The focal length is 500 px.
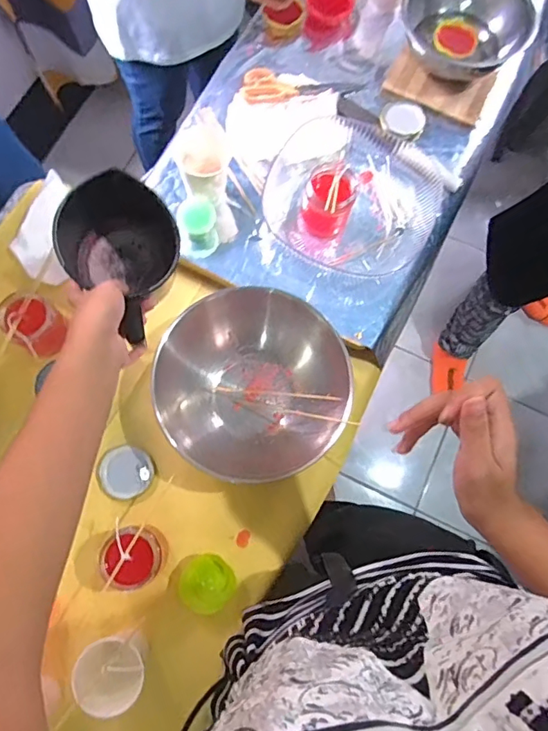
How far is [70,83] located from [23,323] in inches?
44.24

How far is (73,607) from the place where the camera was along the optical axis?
623mm

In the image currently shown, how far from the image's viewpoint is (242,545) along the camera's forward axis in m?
0.65

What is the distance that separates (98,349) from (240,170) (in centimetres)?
44.0

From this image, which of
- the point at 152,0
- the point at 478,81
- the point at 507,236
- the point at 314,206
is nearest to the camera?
the point at 314,206

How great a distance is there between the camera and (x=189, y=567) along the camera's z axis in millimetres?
635

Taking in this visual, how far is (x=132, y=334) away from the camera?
514 mm

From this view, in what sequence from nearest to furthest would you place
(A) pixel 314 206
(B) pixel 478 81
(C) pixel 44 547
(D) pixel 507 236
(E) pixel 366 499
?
(C) pixel 44 547 < (A) pixel 314 206 < (B) pixel 478 81 < (D) pixel 507 236 < (E) pixel 366 499

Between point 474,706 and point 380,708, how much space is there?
1.58 inches

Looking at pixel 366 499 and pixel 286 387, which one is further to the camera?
pixel 366 499

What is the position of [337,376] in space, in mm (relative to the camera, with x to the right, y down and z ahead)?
(81, 14, 645)

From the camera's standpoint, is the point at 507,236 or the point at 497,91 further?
the point at 507,236

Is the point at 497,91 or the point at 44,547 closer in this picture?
the point at 44,547

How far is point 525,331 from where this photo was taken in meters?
1.48

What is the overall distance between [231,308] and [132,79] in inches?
29.32

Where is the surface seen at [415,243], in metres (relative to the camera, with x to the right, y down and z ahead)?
(0.205, -0.176, 0.726)

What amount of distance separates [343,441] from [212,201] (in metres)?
0.38

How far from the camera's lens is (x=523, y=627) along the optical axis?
0.24 meters

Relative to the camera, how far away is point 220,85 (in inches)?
30.96

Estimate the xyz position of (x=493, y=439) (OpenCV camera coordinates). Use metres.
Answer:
(0.158, 0.053, 0.361)

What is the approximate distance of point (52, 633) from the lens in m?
0.61

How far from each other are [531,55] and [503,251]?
0.38 m

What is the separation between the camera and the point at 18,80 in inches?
49.43
